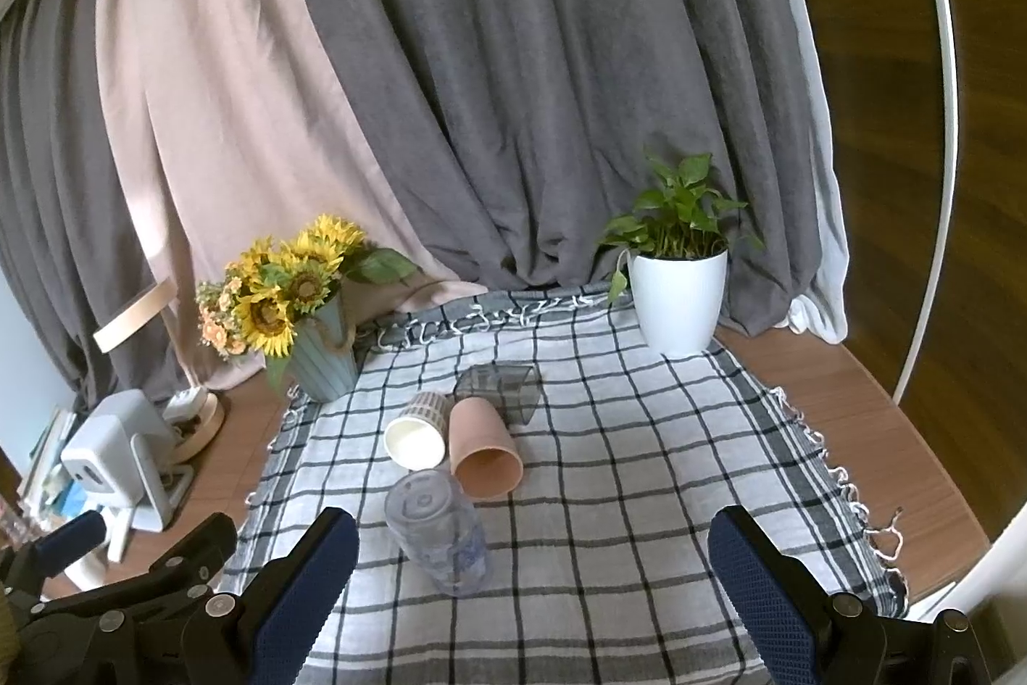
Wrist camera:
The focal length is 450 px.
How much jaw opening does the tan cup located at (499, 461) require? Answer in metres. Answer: Approximately 0.066 metres
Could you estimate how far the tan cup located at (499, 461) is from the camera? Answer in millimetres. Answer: Approximately 485 millimetres
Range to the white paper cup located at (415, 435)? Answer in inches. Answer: Approximately 19.7 inches
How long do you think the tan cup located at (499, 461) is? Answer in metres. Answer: Approximately 0.117 metres
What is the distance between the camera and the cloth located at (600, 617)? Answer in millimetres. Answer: Approximately 342 millimetres
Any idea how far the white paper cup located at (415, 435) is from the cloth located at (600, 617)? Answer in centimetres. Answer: Approximately 28.5 centimetres
